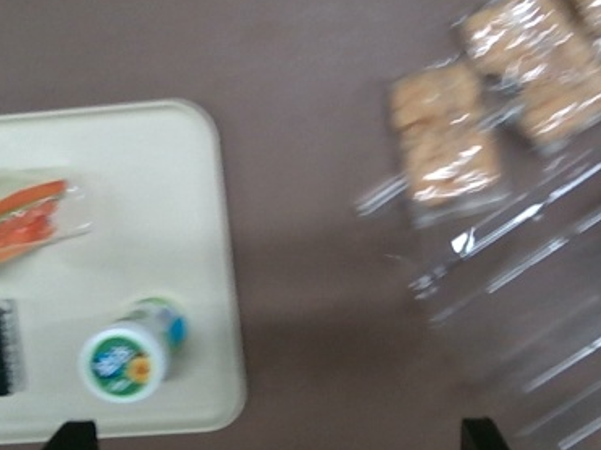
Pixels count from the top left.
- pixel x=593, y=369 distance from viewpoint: 50cm
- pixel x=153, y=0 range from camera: 47cm
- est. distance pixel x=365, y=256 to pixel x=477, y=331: 11cm
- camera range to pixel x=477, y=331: 50cm
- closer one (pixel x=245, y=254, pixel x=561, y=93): pixel x=561, y=93
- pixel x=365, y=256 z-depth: 49cm
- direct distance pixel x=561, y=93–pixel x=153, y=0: 31cm
